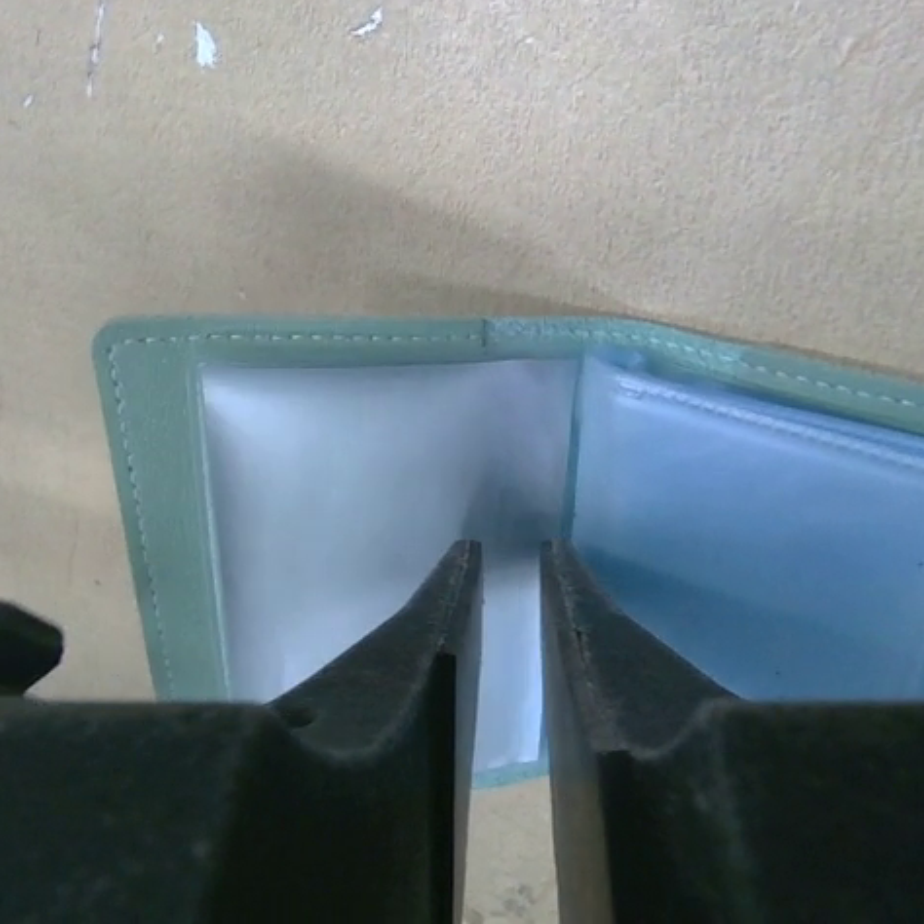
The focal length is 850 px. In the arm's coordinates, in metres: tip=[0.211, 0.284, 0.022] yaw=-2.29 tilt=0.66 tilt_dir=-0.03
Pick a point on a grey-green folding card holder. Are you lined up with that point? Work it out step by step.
Grey-green folding card holder: pixel (334, 445)
Spot straight below the gripper: (521, 544)
Offset right in the picture ~ -0.033 m
Offset up in the picture ~ 0.018 m
Picture right, in the arm's axes = (cos(yaw), sin(yaw)) = (cos(-2.29), sin(-2.29)) = (-0.659, -0.752)
Picture up, in the arm's axes = (-sin(yaw), cos(yaw)) = (0.752, -0.659)
Move = offset right * picture right + offset up * picture up = -0.033 * (-0.659, -0.752) + 0.018 * (0.752, -0.659) = (0.035, 0.013) m
Target = tip + move = (0.211, 0.284) + (0.035, 0.013) = (0.246, 0.297) m
Length of the move = sqrt(0.035**2 + 0.013**2) = 0.037 m
Lined up (within 0.02 m)? 0.037 >= 0.02, so no
